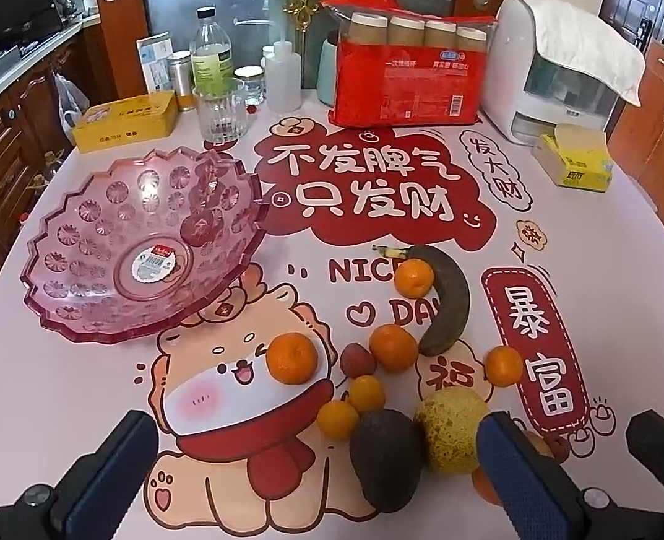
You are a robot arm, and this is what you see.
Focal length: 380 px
### How far are the surface at (579,57) and the surface at (244,518) from each other (centimeters)? No need to be exact.
77 centimetres

### Could you tell me how far apart the surface at (543,193) and the surface at (456,110) really are (centimeters)? No need to be exact.
21 centimetres

### Is the surface at (60,169) at a shallower depth than the surface at (244,518)? True or false?
false

### Depth-wise, the surface at (543,193) or the surface at (600,382): which comes first?
the surface at (600,382)

### Of the surface at (64,152) and the surface at (456,110), which one is farther from the camera?
the surface at (64,152)

### In three-dimensional space, how far apart are the surface at (64,152) and the surface at (60,169) (centimeters)? No need to be exact.
129 centimetres

